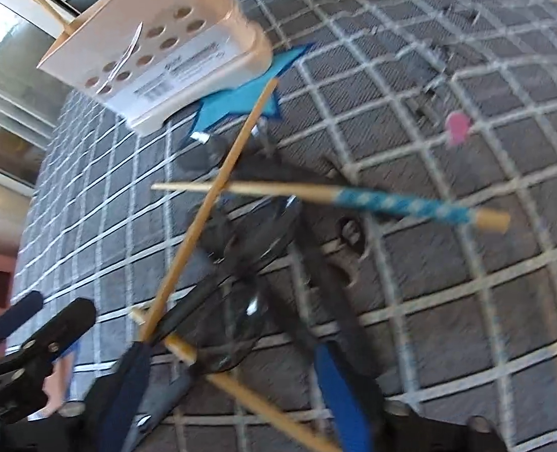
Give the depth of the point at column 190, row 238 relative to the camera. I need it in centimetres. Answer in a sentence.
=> The camera is separated from the point at column 190, row 238 by 18.0 centimeters.
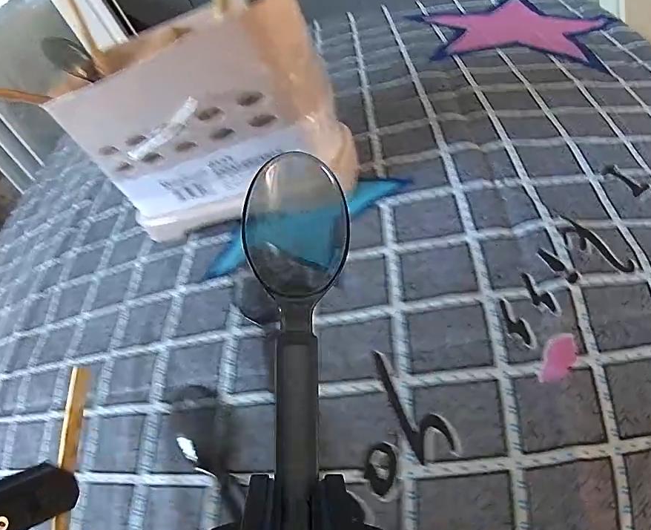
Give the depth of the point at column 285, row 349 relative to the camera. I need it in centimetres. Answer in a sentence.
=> The camera is separated from the point at column 285, row 349 by 13.3 centimeters.
